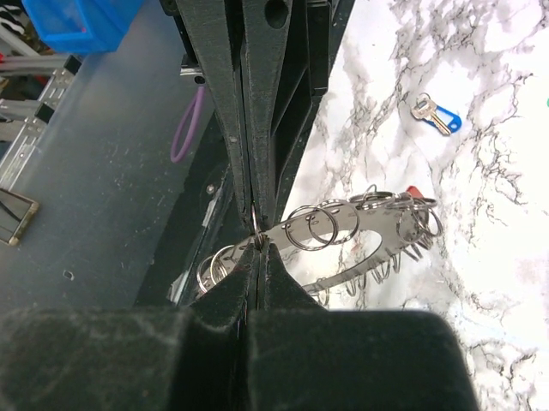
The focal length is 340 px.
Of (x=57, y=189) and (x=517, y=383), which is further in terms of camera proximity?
(x=57, y=189)

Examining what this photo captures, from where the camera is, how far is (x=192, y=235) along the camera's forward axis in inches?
16.54

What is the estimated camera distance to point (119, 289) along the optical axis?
43.0 centimetres

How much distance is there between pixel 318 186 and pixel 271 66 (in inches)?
10.63

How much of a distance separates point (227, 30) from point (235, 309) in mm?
96

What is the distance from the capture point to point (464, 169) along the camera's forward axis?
333 mm

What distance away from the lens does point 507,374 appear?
26.2 centimetres

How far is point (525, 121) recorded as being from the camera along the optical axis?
329 mm

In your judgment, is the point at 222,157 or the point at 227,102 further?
the point at 222,157

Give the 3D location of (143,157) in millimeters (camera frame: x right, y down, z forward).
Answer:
(-201, -76, 508)

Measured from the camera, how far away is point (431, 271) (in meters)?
0.309

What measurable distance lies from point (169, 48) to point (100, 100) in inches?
6.21

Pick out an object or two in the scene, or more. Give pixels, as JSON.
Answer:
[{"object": "flat silver plate", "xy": [364, 226]}]

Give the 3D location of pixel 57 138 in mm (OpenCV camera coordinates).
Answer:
(-406, -128, 615)

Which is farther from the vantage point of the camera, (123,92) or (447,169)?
(123,92)

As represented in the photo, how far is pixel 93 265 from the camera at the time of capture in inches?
18.23

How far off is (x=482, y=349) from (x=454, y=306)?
0.126ft

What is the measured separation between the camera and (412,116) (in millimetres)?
375
